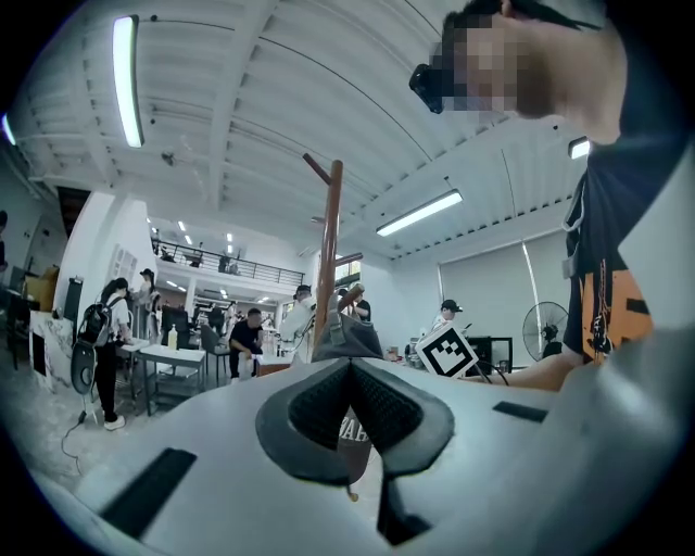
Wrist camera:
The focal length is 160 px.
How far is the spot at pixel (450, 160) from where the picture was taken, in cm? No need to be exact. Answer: Roughly 134 centimeters.
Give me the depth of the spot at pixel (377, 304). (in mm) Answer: Roughly 4243 millimeters.
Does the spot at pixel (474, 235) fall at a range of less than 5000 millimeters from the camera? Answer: Yes.
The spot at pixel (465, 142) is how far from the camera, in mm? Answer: Roughly 1106 millimeters.
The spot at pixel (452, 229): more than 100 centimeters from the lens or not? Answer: Yes.
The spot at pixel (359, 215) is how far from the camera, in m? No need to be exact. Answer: Roughly 2.35 meters.
